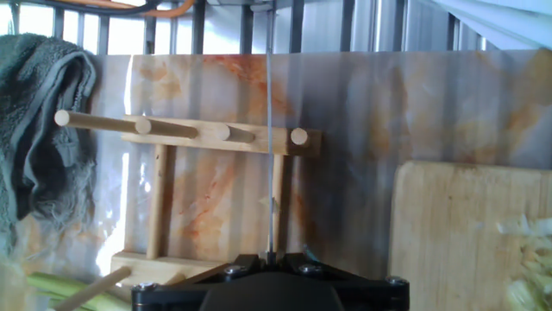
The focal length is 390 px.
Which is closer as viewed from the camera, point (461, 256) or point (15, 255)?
point (461, 256)

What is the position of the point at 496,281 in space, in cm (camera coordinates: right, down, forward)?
(15.3, 9.1, 27.5)

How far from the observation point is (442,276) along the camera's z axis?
0.278 meters

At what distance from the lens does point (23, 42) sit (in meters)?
0.301

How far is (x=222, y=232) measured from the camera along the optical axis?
311 millimetres

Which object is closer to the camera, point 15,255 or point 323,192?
point 323,192

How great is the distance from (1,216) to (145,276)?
117 mm

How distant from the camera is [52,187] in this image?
1.026 feet

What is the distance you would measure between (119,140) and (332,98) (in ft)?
0.575

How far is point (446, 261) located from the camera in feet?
0.912

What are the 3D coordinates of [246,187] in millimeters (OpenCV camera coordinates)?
(-26, 28, 309)

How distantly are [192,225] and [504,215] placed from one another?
0.231 m

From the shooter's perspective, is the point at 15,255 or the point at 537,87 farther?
the point at 15,255

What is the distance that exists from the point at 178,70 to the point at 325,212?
0.163m

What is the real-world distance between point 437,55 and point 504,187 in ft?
0.351

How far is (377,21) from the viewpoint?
0.300m

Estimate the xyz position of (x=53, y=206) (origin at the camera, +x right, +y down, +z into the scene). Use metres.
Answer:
(-0.183, 0.044, 0.317)

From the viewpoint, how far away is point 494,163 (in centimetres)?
29.2

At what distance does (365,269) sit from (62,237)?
24.7 cm

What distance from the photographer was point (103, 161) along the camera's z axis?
32.0 centimetres

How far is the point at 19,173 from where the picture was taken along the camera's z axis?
28.9 centimetres

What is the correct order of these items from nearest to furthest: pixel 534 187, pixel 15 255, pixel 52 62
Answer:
pixel 534 187 → pixel 52 62 → pixel 15 255

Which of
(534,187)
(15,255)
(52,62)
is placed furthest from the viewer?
(15,255)
